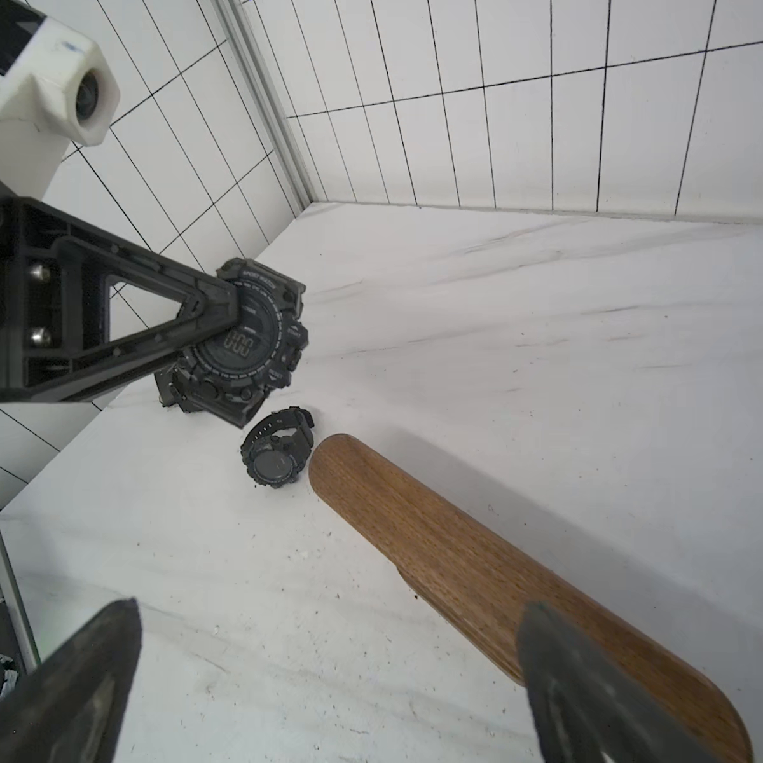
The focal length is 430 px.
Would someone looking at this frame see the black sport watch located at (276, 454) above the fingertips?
yes
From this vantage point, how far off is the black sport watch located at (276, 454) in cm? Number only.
40.9
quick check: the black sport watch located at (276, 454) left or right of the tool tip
left
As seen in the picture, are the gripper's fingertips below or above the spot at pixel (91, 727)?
above
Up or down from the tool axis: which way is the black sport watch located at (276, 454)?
down
